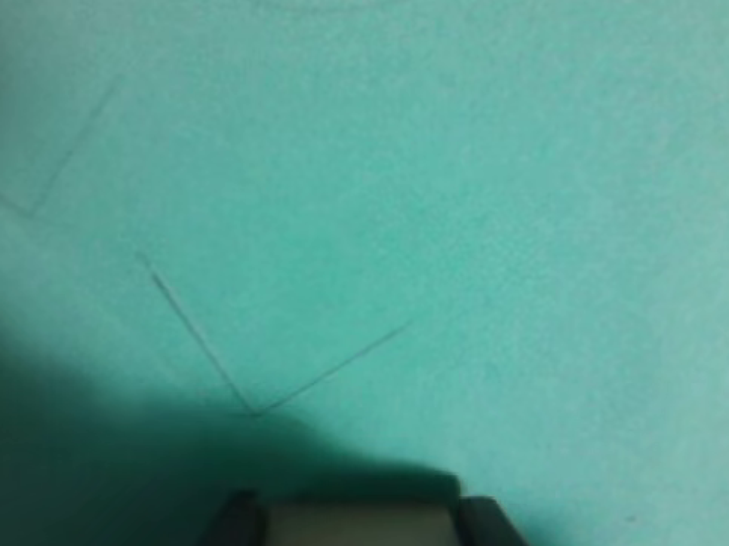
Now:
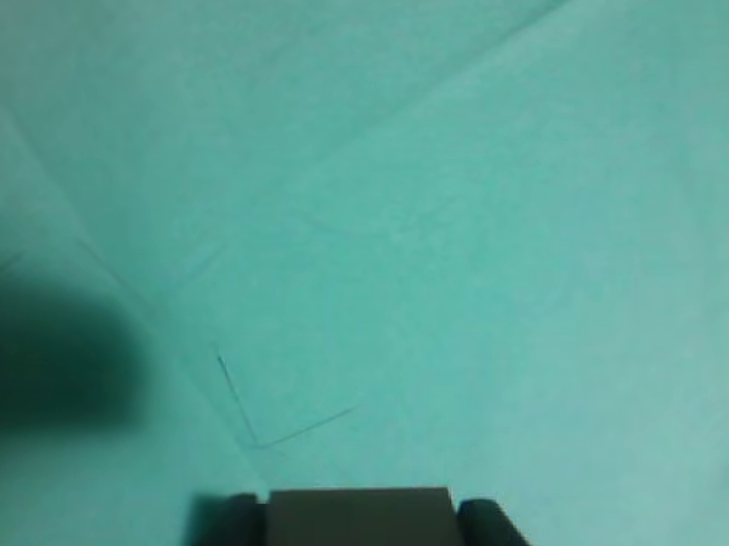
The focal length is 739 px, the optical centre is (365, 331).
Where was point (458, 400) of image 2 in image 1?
[592, 284]
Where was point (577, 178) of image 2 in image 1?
out of view
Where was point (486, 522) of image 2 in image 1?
on the gripper
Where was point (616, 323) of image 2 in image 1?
out of view
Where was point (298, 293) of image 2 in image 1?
[263, 137]
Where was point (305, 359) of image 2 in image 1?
[302, 255]
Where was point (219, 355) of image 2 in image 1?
[154, 270]
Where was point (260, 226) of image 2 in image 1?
[170, 24]
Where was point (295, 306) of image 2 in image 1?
[263, 163]
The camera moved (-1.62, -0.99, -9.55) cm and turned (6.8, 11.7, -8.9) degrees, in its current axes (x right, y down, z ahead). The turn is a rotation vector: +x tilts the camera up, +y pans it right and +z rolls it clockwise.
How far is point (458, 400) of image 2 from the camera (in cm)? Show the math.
Match in image 1: (592, 284)
Lens distortion: small
With the camera's turn undone = (592, 284) rotated by (-6.8, -11.7, 8.9) degrees = (433, 395)
Parallax in x = 433 - 458 = -25 px
Pixels from centre = 433 - 365 = 68 px
Depth = (focal length · move right - pixels from centre · move ahead) / parallax = (739 · (-1.62) - 68 · (-9.55)) / (-25) = (-1197.18 - (-649.4)) / (-25) = -547.78 / (-25) = 21.9 cm
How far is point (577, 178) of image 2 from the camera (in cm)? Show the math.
Match in image 1: out of view, so can't triangulate
Estimated depth ≈ 21.7 cm
